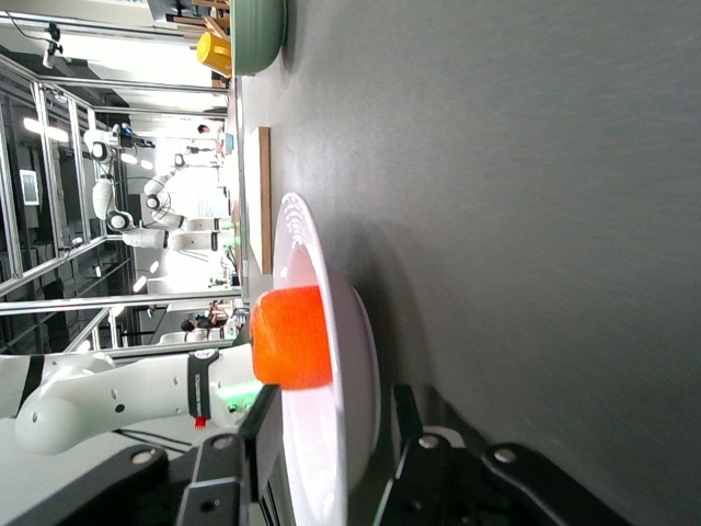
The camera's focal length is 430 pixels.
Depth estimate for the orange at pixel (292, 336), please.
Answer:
8.9 inches
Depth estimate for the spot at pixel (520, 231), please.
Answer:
4.4 inches
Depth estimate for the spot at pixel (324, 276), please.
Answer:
6.8 inches
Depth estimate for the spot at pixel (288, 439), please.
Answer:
12.6 inches
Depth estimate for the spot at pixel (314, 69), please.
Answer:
13.1 inches
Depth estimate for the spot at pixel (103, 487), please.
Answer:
3.8 inches
